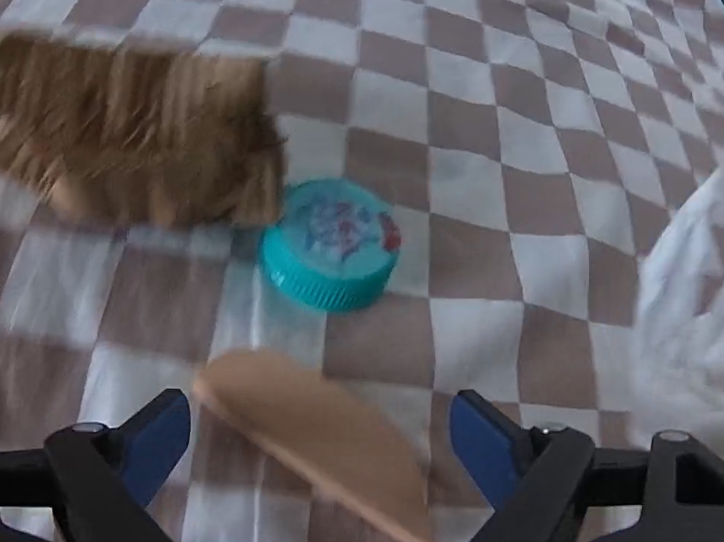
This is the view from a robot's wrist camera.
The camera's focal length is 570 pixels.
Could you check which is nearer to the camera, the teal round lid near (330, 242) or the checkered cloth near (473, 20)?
The teal round lid
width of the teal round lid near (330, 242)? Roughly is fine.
0.04 metres
